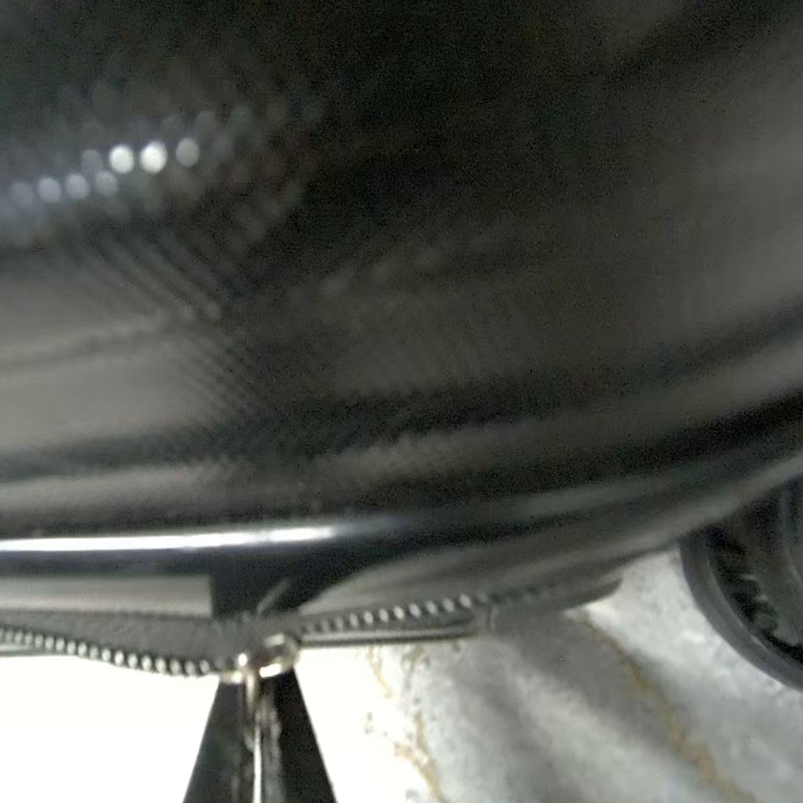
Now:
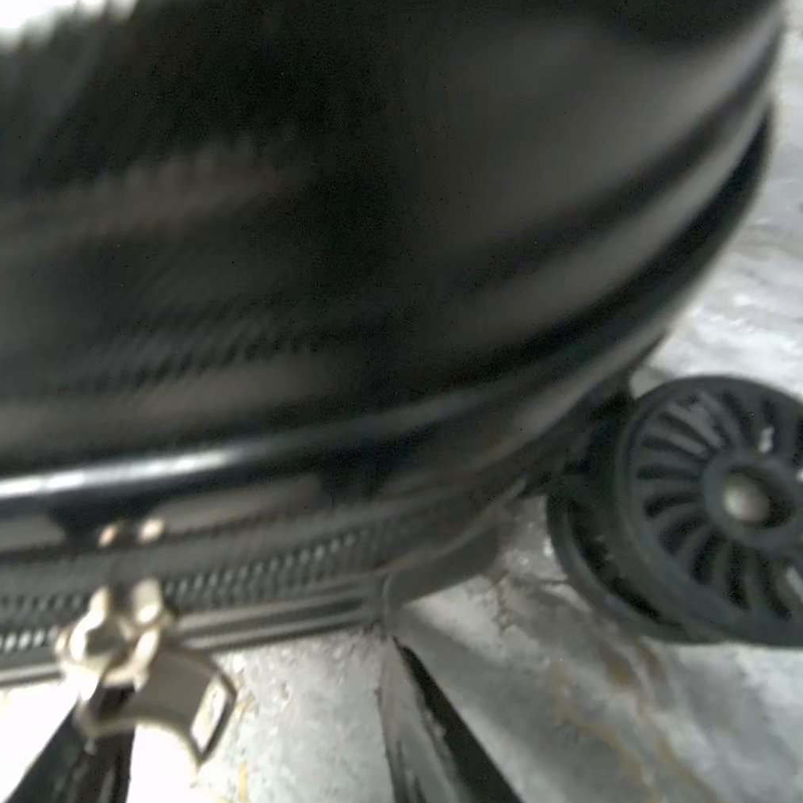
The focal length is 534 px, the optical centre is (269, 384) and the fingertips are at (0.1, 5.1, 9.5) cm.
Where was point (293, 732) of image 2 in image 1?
[470, 684]
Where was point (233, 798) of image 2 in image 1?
[410, 746]
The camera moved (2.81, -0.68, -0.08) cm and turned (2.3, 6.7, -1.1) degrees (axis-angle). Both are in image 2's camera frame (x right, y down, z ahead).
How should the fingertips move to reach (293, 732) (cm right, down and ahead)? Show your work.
Match in image 1: (470, 684)
Lens distortion: small
Without the rotation = (470, 684) rotated by (-2.3, -6.7, 1.1) degrees = (399, 705)
Disparity in x = 399 − 293 = 106 px
Pixels from centre = 399 − 269 = 130 px
Depth = (focal length × move right − pixels from centre × move ahead) ÷ disparity = (534 × 2.81 − 130 × (-0.08)) ÷ 106 = (1500.54 − (-10.4)) ÷ 106 = 1510.94 ÷ 106 = 14.3 cm
Right of the camera ≈ 0.6 cm
Down from the camera ≈ 8.8 cm
From the fingertips = (right, down, depth) − fingertips = (0.6, 8.8, 14.3) − (0.1, 5.1, 9.5) = (0.5, 3.7, 4.8) cm
Is that point where the fingertips would close? no
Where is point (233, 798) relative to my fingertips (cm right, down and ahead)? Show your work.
Match in image 1: (410, 746)
Lens distortion: small
Without the rotation = (410, 746) rotated by (-2.3, -6.7, 1.1) degrees = (341, 771)
Disparity in x = 341 − 233 = 108 px
Pixels from centre = 341 − 269 = 72 px
Depth = (focal length × move right − pixels from centre × move ahead) ÷ disparity = (534 × 2.81 − 72 × (-0.08)) ÷ 108 = (1500.54 − (-5.76)) ÷ 108 = 1506.3 ÷ 108 = 13.9 cm
Right of the camera ≈ -0.9 cm
Down from the camera ≈ 10.1 cm
From the fingertips = (right, down, depth) − fingertips = (-0.9, 10.1, 13.9) − (0.1, 5.1, 9.5) = (-1.0, 5.0, 4.4) cm
Is that point where the fingertips would close? no
